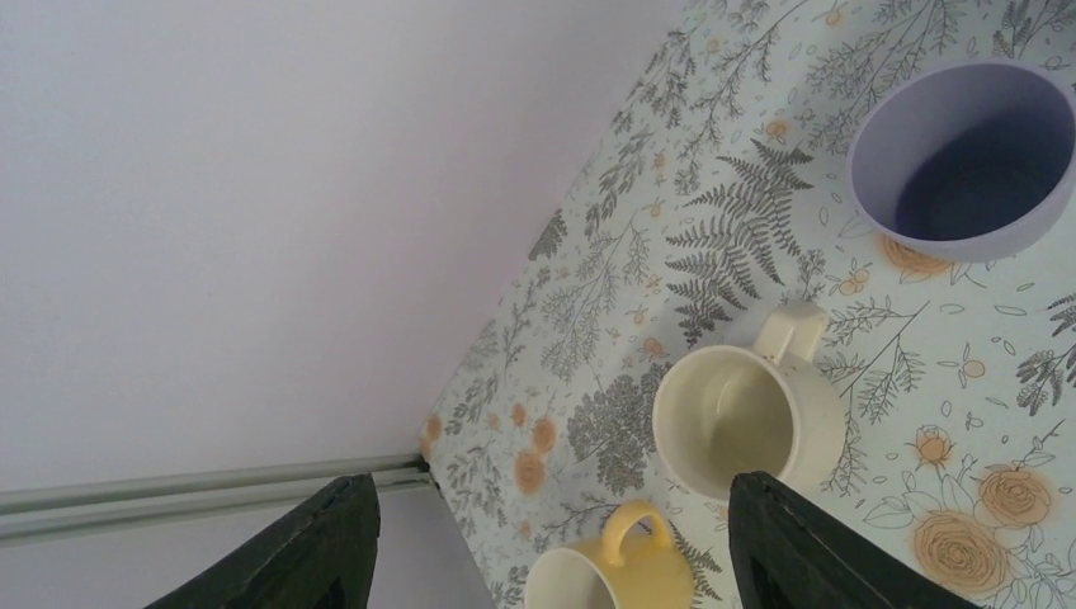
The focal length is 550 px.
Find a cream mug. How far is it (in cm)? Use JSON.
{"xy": [749, 419], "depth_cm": 37.3}
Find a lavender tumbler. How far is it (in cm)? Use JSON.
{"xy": [963, 159], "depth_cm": 28.4}
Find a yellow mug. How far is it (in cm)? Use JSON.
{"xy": [608, 571], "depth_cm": 32.7}
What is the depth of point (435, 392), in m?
0.62
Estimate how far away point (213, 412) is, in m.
0.48
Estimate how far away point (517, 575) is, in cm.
51.2
